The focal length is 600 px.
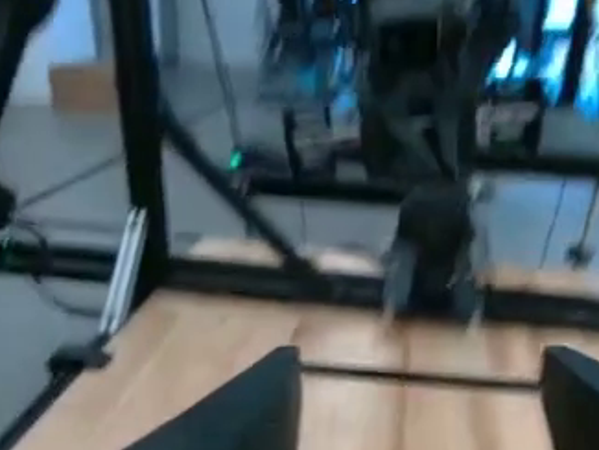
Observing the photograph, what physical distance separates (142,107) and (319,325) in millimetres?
316

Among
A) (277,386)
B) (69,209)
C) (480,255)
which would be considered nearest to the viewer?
(277,386)

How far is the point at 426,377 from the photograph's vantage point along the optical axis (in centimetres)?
62.2

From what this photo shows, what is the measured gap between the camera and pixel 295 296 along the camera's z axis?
0.774 m

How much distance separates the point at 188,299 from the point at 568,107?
1053 mm

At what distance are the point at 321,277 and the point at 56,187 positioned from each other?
2823 millimetres

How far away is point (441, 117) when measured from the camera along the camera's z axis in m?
0.391

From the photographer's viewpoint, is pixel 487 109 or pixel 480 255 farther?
pixel 480 255

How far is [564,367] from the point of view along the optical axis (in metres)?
0.092

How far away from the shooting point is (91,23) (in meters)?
4.844

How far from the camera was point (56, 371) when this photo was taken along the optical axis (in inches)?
25.18

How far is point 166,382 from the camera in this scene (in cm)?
61.5

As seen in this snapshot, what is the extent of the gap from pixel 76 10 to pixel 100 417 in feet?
15.669

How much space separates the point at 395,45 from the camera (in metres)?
0.405

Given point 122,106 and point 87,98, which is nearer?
point 122,106

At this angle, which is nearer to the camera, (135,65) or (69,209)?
(135,65)

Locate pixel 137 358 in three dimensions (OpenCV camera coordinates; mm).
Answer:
(-170, 143, 654)

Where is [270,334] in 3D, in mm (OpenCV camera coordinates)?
(-33, 128, 701)

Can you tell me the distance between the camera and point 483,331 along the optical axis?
0.715 meters

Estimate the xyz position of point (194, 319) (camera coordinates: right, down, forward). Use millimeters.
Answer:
(-123, 114, 731)

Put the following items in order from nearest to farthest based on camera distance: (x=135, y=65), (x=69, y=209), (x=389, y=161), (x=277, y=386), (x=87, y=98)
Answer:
(x=277, y=386) → (x=389, y=161) → (x=135, y=65) → (x=69, y=209) → (x=87, y=98)

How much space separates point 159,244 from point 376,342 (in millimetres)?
300

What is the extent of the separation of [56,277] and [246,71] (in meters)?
4.461
